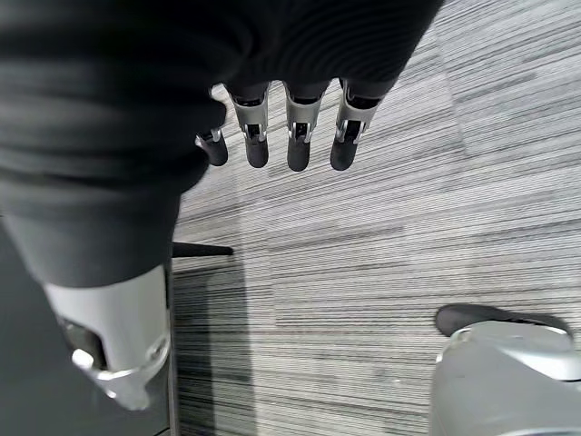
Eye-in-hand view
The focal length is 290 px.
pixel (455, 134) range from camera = 53 centimeters
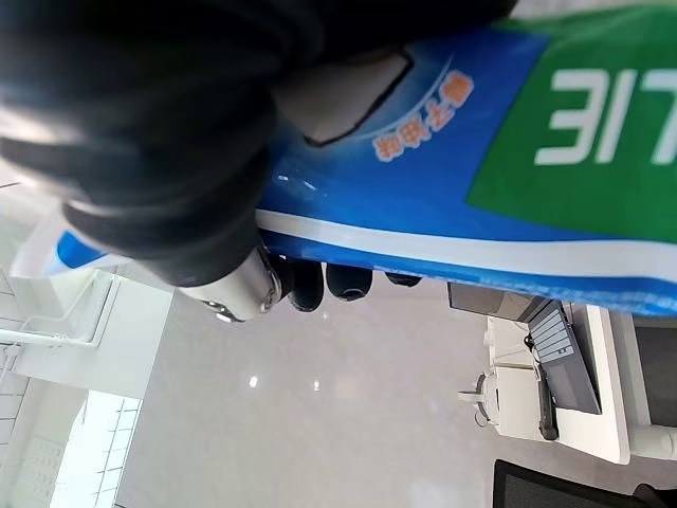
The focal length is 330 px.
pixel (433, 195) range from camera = 8 centimeters
